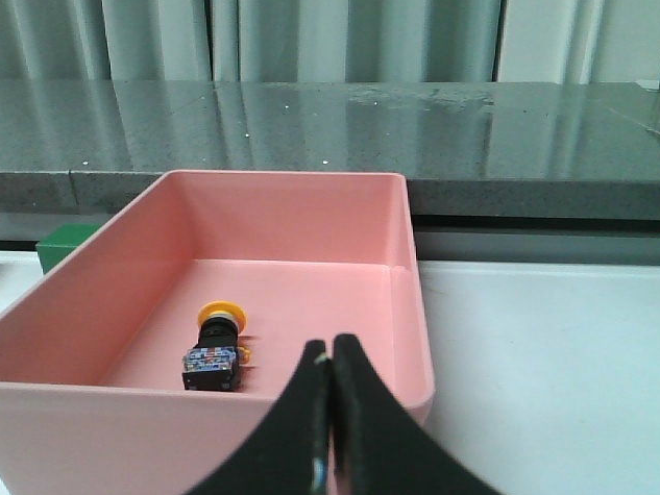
When the spot at (545,350) and the spot at (456,166) are compared by distance to the camera, the closer is the spot at (545,350).
The distance from the camera to the spot at (369,41) is 108 cm.
Looking at the spot at (150,301) and the spot at (376,32), what sits nearer the lens is the spot at (150,301).
Between the spot at (28,15) and the spot at (467,255), the one closer to the camera is the spot at (467,255).
distance from the spot at (467,255) to the spot at (369,41) is roughly 69 cm
